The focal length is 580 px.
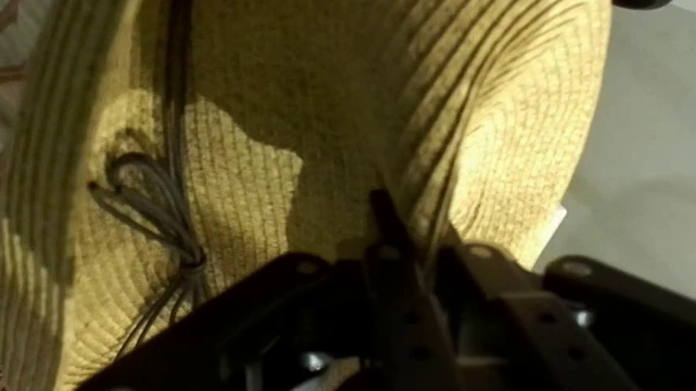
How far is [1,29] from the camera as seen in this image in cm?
23.4

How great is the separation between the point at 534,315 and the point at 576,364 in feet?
0.04

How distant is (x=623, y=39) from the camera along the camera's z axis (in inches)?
70.87

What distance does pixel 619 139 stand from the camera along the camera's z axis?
1.89 metres

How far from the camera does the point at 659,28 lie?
1732 millimetres

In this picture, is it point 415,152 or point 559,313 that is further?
point 415,152

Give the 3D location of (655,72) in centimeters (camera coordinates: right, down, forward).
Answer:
(89.0, -36.3, 177.0)

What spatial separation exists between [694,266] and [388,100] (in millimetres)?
1992

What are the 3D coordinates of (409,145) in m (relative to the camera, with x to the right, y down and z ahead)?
(0.013, -0.011, 0.129)

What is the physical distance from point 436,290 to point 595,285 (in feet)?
0.11

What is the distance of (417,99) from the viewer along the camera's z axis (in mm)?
127

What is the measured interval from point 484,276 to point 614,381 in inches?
1.53

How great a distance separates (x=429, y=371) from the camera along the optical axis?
0.09 m

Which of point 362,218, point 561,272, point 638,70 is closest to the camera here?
point 561,272

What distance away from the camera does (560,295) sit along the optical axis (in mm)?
121

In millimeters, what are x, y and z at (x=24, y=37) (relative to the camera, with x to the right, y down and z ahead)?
(-137, -67, 232)

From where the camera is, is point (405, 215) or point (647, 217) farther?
point (647, 217)

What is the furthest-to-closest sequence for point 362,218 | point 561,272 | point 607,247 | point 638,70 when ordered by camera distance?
point 607,247 → point 638,70 → point 362,218 → point 561,272

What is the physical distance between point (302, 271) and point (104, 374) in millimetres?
43

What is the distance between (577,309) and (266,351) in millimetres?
61

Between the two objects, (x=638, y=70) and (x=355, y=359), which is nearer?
(x=355, y=359)

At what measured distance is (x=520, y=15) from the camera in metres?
0.13

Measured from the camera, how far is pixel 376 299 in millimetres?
105
